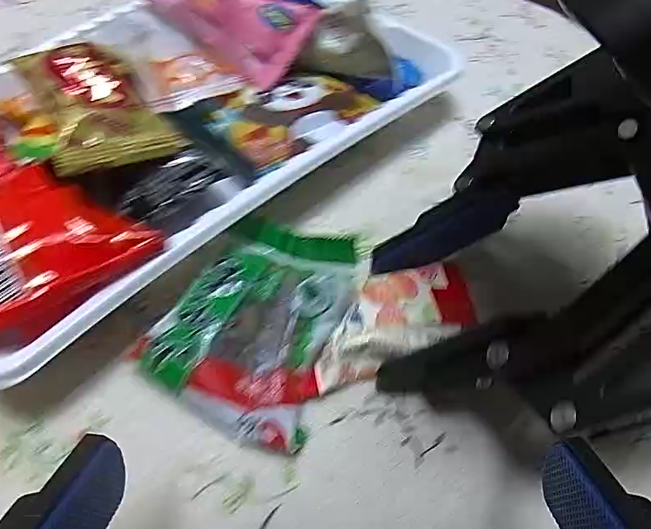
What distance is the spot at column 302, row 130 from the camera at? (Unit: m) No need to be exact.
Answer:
0.24 m
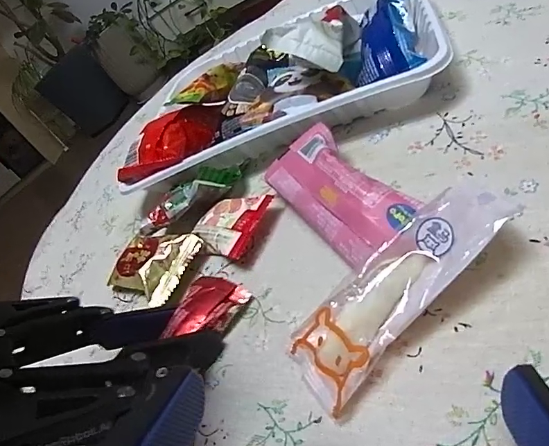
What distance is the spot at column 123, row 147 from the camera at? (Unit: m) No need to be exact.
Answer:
0.50 m
